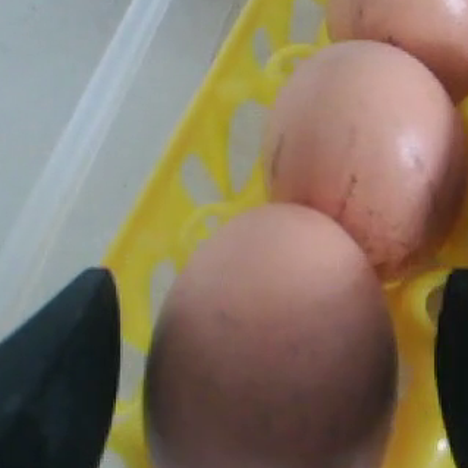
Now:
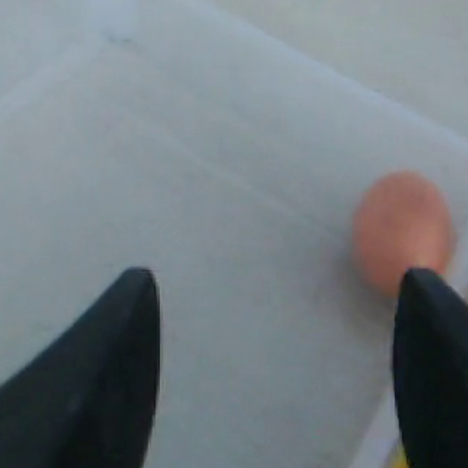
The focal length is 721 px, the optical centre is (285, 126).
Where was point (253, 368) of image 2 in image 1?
[40, 113]
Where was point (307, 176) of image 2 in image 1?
out of view
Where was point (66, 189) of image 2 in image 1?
out of view
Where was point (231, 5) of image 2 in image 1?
out of view
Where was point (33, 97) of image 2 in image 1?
out of view
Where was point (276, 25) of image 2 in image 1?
out of view
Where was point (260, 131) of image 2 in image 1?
out of view
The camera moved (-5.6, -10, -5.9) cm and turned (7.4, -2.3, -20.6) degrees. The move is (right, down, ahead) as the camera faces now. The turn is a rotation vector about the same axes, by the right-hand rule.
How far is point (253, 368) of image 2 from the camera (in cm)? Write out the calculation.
Match in image 1: (40, 113)
Lens distortion: small
Without the rotation = (40, 113) rotated by (-7.4, 2.3, 20.6) degrees = (75, 125)
Disparity in y = 125 - 368 = -243 px
Pixels from centre = 125 - 126 = -1 px
Depth = (focal length * move down - pixels from centre * move ahead) / disparity = (721 * (-10) - (-1) * (-5.9)) / (-243) = (-7210 - 5.9) / (-243) = -7215.9 / (-243) = 29.7 cm
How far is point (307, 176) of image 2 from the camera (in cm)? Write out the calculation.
Match in image 1: out of view, so can't triangulate
Depth ~ 37.3 cm
